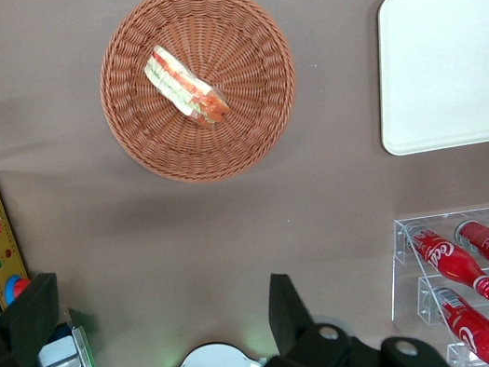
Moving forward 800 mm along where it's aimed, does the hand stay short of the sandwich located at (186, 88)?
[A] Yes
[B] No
[B]
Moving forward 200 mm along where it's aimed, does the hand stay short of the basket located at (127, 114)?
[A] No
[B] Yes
[B]
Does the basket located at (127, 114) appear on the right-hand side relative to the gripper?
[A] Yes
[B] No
[B]
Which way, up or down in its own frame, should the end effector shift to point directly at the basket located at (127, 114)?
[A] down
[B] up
[B]
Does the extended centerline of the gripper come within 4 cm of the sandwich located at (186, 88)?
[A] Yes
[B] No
[B]
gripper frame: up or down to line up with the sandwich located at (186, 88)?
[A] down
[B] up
[B]
